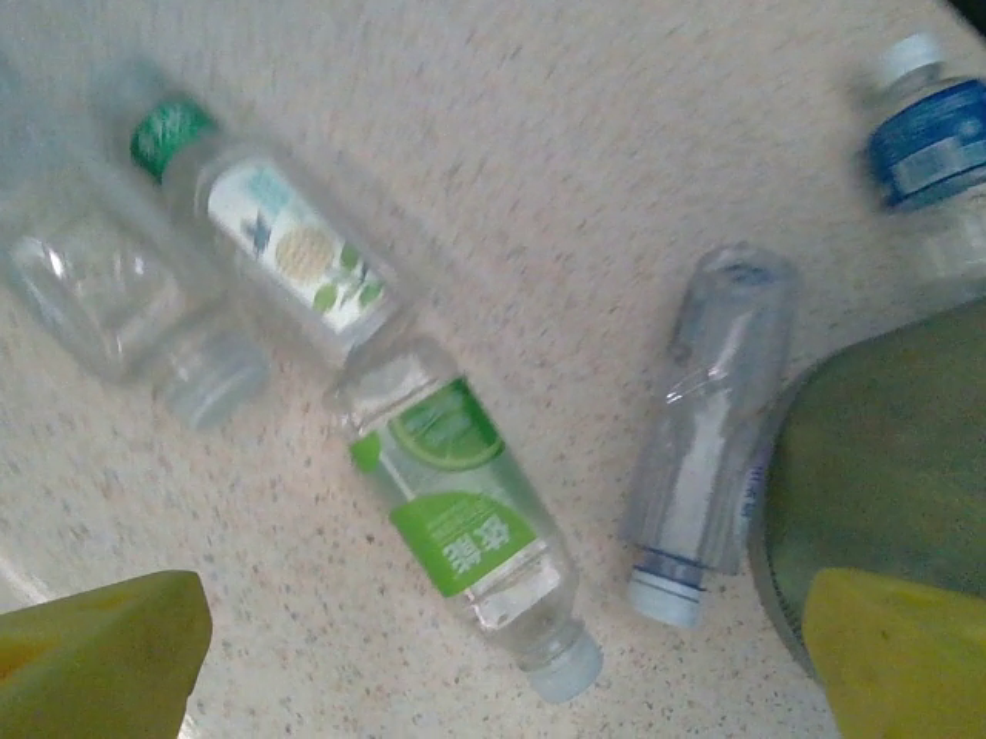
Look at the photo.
In a per-half count of items, which half's total, right or left, does the blue-capped bottle seen at x=926, y=147 add to?

right

Cutting away the image from the top down, is the blue-capped bottle seen at x=926, y=147 gone before the lime bottle seen at x=467, y=511?

yes

If the arms must not cross, with one working from the image's left and the other from its right, which object goes to the right arm, the blue-capped bottle seen at x=926, y=147 or the lime bottle seen at x=467, y=511?

the blue-capped bottle

